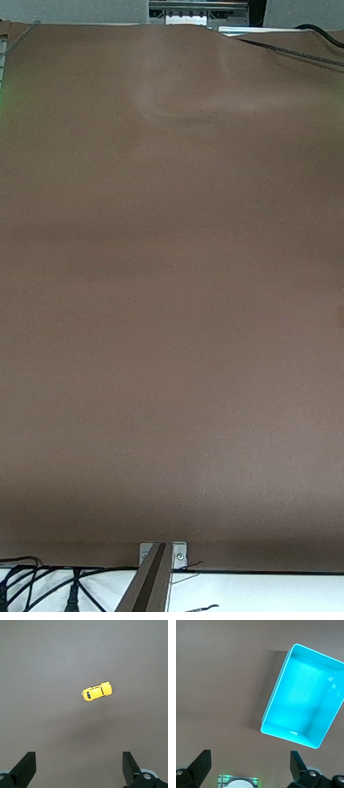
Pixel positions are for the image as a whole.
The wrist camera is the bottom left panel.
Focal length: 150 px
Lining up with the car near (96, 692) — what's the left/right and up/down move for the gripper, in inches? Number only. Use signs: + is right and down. [1.4, -2.1]
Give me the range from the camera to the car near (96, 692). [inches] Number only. 20.3
